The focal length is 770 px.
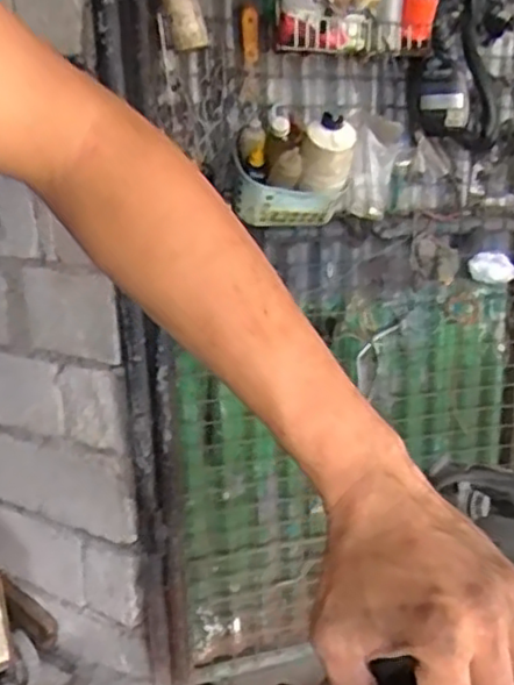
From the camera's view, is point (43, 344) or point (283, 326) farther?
point (43, 344)

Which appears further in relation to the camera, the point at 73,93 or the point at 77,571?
the point at 77,571

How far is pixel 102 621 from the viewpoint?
185.3cm

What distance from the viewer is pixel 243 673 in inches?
70.89

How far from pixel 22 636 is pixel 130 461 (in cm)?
52.7

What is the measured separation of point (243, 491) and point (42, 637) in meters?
0.664

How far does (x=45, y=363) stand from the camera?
1753mm

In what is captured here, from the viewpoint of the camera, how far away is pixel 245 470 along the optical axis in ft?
5.628

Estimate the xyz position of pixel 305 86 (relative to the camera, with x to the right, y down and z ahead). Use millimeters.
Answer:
(96, -505, 1510)

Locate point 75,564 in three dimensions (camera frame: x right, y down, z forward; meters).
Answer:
(-0.424, 0.521, 1.861)

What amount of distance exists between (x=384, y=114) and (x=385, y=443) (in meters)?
1.303

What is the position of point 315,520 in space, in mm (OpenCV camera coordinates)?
(137, 411, 1785)

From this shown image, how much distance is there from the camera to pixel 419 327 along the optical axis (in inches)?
67.33

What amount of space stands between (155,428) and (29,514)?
514mm

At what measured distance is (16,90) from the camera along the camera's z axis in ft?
1.179

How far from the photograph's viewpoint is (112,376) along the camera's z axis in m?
1.648

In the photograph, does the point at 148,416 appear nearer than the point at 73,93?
No

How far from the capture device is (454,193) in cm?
165.7

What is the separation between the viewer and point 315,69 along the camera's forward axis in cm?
155.2

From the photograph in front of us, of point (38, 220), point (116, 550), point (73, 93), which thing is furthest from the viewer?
point (116, 550)

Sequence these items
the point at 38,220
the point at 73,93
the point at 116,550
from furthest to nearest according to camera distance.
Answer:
the point at 116,550 > the point at 38,220 > the point at 73,93

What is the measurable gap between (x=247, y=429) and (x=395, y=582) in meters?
1.341

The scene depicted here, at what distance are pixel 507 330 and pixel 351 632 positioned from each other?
1.518m
